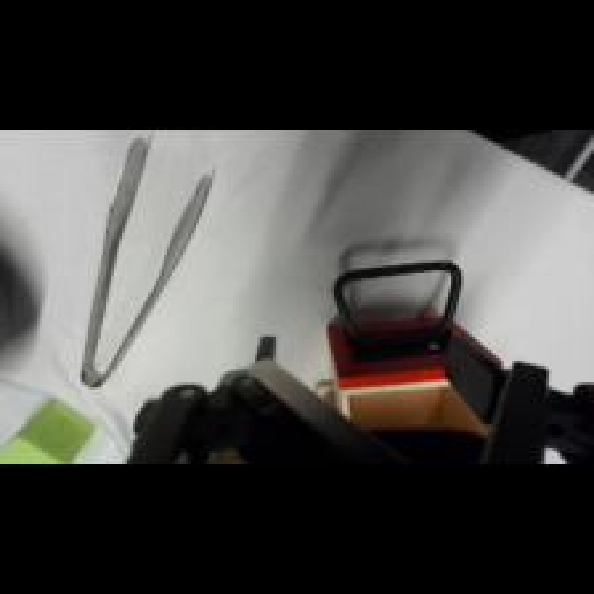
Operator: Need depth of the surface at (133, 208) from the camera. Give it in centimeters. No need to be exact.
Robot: 27 cm or so.
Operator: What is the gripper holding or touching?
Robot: It doesn't clearly hold anything, though its fingers are around or in front of the red and wooden box, and contact is hard to tell.
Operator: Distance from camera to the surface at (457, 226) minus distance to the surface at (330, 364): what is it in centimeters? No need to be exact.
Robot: Something like -5 cm.
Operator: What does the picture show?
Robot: A robot gripper's dark fingers are over a white surface with metal tongs, a red and wooden box with a black handle, and a light green object.
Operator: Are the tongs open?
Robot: Yes, their arms are spread apart.
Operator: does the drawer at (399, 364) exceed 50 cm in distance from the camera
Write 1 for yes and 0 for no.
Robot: 0
